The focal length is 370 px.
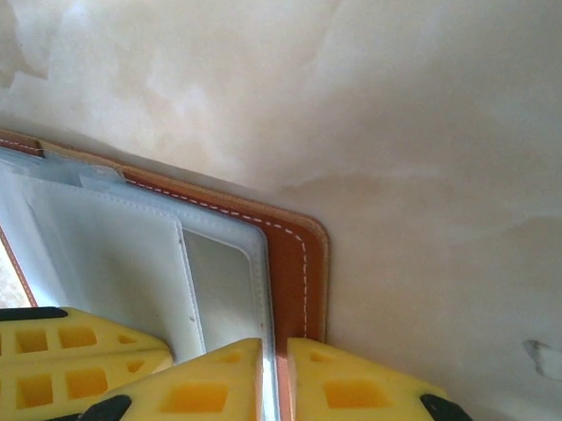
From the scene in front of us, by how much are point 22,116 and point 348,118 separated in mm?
118

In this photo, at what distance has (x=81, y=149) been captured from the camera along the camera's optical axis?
0.112 metres

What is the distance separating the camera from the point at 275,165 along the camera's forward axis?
0.073 metres

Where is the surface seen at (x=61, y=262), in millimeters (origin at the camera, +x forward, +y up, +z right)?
(143, -20, -86)

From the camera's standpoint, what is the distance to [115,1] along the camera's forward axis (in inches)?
3.02

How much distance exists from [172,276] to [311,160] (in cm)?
5.6

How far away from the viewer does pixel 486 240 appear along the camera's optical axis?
5.7 centimetres

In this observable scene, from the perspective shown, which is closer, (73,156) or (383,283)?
(383,283)

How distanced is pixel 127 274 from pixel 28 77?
0.067 meters

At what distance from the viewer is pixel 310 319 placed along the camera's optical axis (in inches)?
3.32

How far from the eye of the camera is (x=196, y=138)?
0.082 metres

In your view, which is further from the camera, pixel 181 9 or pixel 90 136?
pixel 90 136

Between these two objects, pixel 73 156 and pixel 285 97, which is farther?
pixel 73 156

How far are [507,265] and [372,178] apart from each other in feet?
0.080

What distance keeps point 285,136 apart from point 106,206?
64mm

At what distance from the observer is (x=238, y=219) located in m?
0.081

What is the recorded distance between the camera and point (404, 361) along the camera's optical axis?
0.079 metres

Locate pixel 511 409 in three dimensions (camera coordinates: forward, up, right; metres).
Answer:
(0.069, -0.037, 0.043)

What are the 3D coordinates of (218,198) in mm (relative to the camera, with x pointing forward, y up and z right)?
(83, 3, -14)

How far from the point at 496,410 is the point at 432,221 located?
0.136 ft

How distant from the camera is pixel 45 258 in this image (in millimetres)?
151
